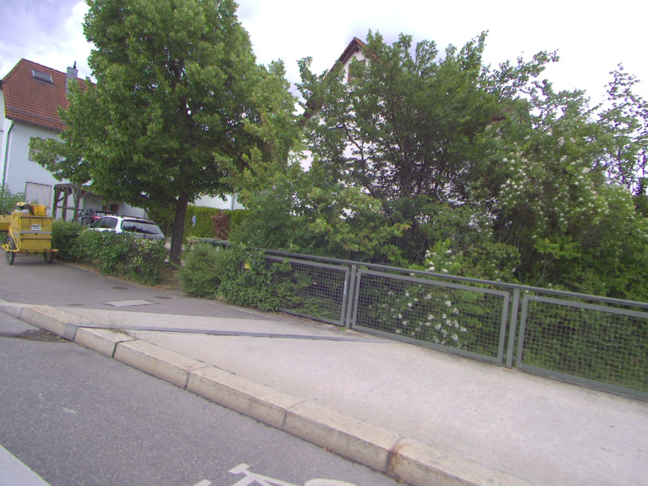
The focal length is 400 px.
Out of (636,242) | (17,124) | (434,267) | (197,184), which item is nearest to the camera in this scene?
(434,267)

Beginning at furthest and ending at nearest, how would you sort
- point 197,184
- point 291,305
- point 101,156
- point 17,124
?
point 17,124 → point 197,184 → point 101,156 → point 291,305

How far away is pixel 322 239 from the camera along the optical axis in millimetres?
7781

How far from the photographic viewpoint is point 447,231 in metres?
7.52

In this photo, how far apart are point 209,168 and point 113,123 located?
2.43m

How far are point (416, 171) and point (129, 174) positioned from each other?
265 inches

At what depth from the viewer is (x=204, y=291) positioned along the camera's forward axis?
320 inches

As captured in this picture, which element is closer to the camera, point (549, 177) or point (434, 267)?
point (434, 267)

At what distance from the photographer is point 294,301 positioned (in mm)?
7008

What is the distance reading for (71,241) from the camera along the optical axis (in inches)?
438

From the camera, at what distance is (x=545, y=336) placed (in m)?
8.66

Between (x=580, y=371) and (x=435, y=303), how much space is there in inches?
178

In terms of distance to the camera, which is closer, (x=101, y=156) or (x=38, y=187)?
(x=101, y=156)

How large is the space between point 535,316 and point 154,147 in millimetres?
8856

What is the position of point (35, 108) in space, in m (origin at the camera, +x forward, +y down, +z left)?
(26.87, -8.24, 18.39)

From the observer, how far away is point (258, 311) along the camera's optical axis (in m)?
7.40

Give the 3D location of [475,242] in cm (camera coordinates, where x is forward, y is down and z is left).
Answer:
(916, -1, -355)

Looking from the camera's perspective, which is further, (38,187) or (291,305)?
(38,187)

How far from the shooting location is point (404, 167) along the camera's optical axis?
355 inches

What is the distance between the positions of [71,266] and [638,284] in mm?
13754

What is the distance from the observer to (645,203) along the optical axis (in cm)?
904

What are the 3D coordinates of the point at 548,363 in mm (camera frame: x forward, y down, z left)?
(8082, 2427, -4719)

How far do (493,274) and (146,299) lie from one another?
6.82m
